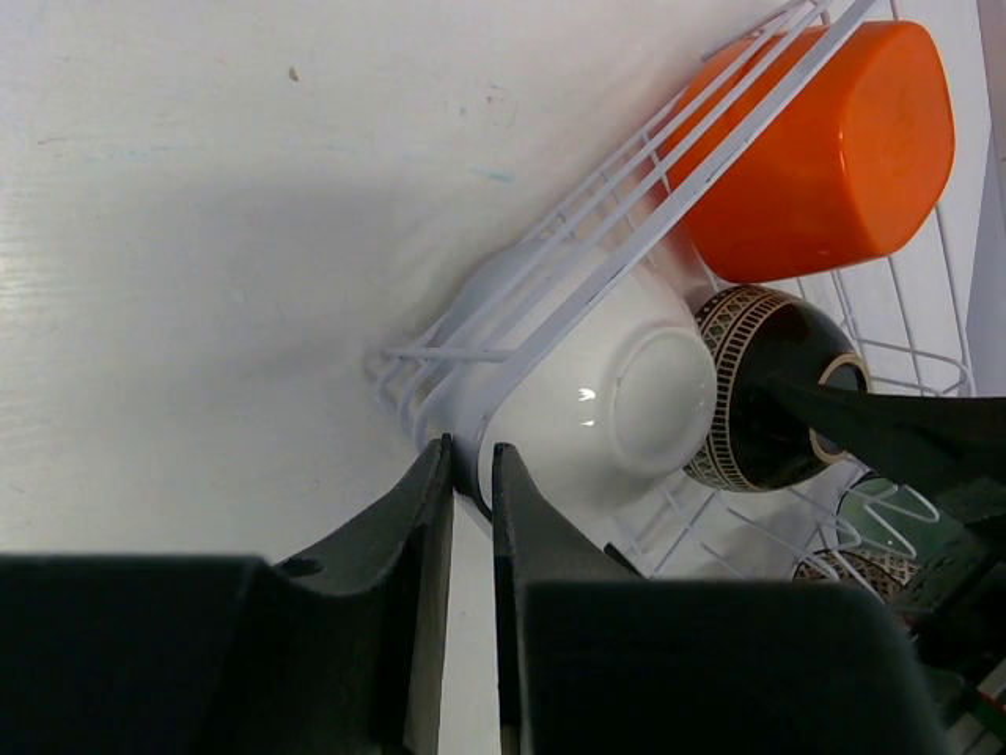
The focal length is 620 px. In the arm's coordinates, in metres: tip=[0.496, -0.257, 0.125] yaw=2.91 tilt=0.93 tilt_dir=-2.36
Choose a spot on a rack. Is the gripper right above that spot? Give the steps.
Rack: at (686, 530)
Going straight down, the gripper lands at: (325, 396)
Offset right in the picture ≈ 0.221 m
Offset up in the picture ≈ -0.101 m
Picture right, in the arm's axes = (cos(yaw), sin(yaw)) = (cos(2.91), sin(2.91)) = (-0.973, 0.230)
Picture up, in the arm's axes = (-sin(yaw), cos(yaw)) = (-0.230, -0.973)
Move = offset right · picture right + offset up · picture up = 0.221 · (-0.973, 0.230) + (-0.101) · (-0.230, -0.973) = (-0.192, 0.149) m
Target = tip + move = (0.496, -0.257) + (-0.192, 0.149) = (0.304, -0.108) m
Distance to move = √((-0.192)² + 0.149²) = 0.243 m
Lined up (within 0.02 m)? 0.243 ≥ 0.02, so no
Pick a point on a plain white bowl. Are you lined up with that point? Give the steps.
Plain white bowl: at (609, 416)
Going straight down, the gripper lands at: (325, 396)
Offset right in the picture ≈ 0.064 m
Offset up in the picture ≈ 0.000 m
Picture right, in the arm's axes = (cos(yaw), sin(yaw)) = (cos(2.91), sin(2.91)) = (-0.973, 0.230)
Picture up, in the arm's axes = (-sin(yaw), cos(yaw)) = (-0.230, -0.973)
Move = offset right · picture right + offset up · picture up = 0.064 · (-0.973, 0.230) + 0.000 · (-0.230, -0.973) = (-0.062, 0.015) m
Target = tip + move = (0.496, -0.257) + (-0.062, 0.015) = (0.434, -0.242) m
Distance to move = √((-0.062)² + 0.015²) = 0.064 m
Lined up (within 0.02 m)? 0.064 ≥ 0.02, so no
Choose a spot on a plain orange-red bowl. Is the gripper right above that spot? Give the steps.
Plain orange-red bowl: at (840, 181)
Going straight down, the gripper lands at: (325, 396)
Offset right in the picture ≈ 0.170 m
Offset up in the picture ≈ 0.085 m
Picture right, in the arm's axes = (cos(yaw), sin(yaw)) = (cos(2.91), sin(2.91)) = (-0.973, 0.230)
Picture up, in the arm's axes = (-sin(yaw), cos(yaw)) = (-0.230, -0.973)
Move = offset right · picture right + offset up · picture up = 0.170 · (-0.973, 0.230) + 0.085 · (-0.230, -0.973) = (-0.185, -0.044) m
Target = tip + move = (0.496, -0.257) + (-0.185, -0.044) = (0.311, -0.301) m
Distance to move = √((-0.185)² + (-0.044)²) = 0.190 m
Lined up (within 0.02 m)? 0.190 ≥ 0.02, so no
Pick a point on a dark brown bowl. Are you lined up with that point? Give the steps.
Dark brown bowl: at (760, 331)
Going straight down, the gripper lands at: (325, 396)
Offset right in the picture ≈ 0.187 m
Offset up in the picture ≈ 0.025 m
Picture right, in the arm's axes = (cos(yaw), sin(yaw)) = (cos(2.91), sin(2.91)) = (-0.973, 0.230)
Picture up, in the arm's axes = (-sin(yaw), cos(yaw)) = (-0.230, -0.973)
Move = offset right · picture right + offset up · picture up = 0.187 · (-0.973, 0.230) + 0.025 · (-0.230, -0.973) = (-0.188, 0.019) m
Target = tip + move = (0.496, -0.257) + (-0.188, 0.019) = (0.308, -0.238) m
Distance to move = √((-0.188)² + 0.019²) = 0.189 m
Lined up (within 0.02 m)? 0.189 ≥ 0.02, so no
